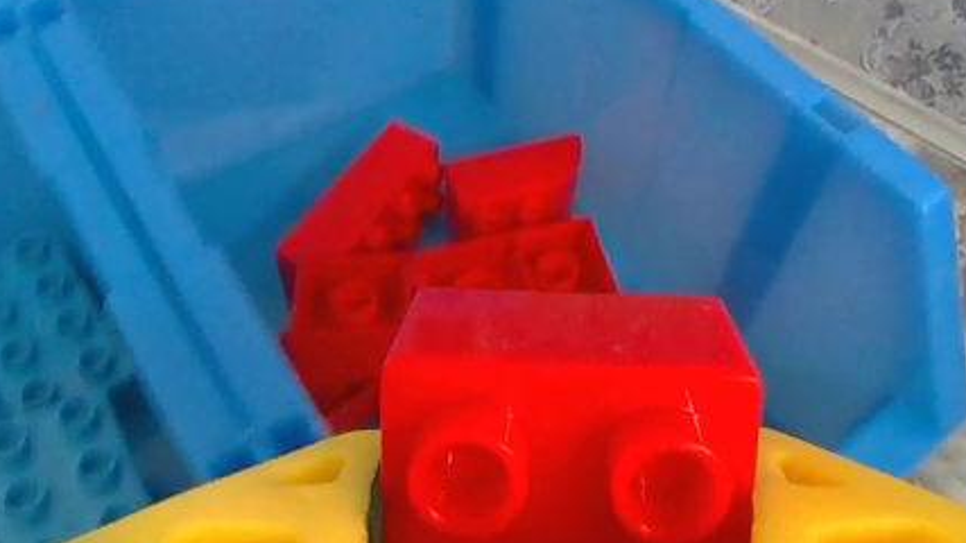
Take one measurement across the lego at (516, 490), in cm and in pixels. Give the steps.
True span ≈ 3.0 cm
Edge pixels: (385, 490), (752, 490)
Span in the image = 752 − 385 = 367 px
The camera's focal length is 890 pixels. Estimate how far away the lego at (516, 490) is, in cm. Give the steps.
Distance from the camera = focal length × true span / span in the image = 890 × 3.0 / 367 = 7.3 cm
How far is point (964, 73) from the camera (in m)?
0.42
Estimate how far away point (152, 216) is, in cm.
18.1
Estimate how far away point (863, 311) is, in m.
0.23
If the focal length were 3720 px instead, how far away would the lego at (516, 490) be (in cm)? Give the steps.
Distance from the camera = focal length × true span / span in the image = 3720 × 3.0 / 367 = 30.4 cm
